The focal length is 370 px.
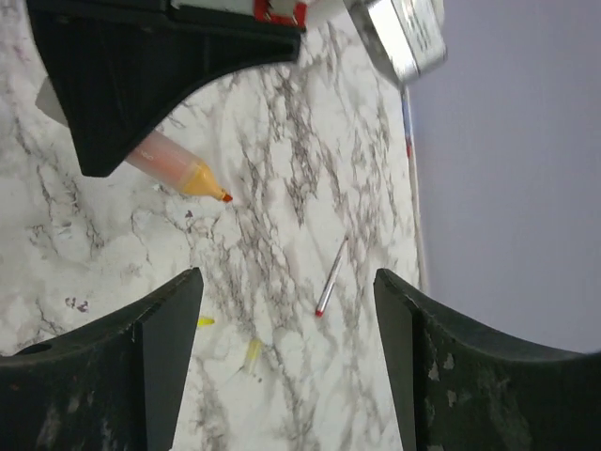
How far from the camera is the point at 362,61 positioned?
0.65 m

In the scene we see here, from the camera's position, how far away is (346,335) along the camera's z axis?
586 millimetres

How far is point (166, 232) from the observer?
0.39 metres

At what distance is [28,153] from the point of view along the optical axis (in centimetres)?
30.4

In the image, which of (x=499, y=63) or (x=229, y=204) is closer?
(x=229, y=204)

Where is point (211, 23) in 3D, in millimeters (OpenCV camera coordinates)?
(-33, -75, 133)

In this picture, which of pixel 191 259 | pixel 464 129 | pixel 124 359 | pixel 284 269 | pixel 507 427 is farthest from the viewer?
pixel 464 129

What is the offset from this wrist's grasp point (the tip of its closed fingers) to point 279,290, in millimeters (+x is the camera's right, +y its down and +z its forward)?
(-26, 64, 343)

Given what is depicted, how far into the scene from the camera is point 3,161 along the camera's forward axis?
29.2cm

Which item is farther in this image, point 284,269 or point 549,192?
point 549,192

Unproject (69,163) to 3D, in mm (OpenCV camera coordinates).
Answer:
(-208, -58, 325)

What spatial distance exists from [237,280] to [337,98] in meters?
0.34

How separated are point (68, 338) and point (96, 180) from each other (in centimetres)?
30.1

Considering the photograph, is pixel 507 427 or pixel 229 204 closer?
pixel 507 427

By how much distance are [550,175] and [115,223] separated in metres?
0.66

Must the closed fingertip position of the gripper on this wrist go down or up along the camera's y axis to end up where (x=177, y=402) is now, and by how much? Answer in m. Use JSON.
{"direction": "down", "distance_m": 0.037}

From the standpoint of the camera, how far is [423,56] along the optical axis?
0.15 metres

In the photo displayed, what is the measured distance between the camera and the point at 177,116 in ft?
1.31

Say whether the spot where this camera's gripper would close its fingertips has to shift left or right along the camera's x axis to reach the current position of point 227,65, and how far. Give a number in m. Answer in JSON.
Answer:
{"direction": "left", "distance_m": 0.025}

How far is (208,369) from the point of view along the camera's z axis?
1.351 feet

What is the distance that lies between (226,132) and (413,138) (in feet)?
1.53

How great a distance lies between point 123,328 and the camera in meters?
0.09

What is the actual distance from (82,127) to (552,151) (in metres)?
0.69

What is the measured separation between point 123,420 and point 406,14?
0.16 metres

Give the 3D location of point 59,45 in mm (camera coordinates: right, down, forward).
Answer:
(-96, -72, 143)

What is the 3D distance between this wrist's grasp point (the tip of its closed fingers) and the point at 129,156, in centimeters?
10.6

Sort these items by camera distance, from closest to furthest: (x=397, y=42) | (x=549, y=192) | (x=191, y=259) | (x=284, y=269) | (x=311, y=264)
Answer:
(x=397, y=42)
(x=191, y=259)
(x=284, y=269)
(x=311, y=264)
(x=549, y=192)
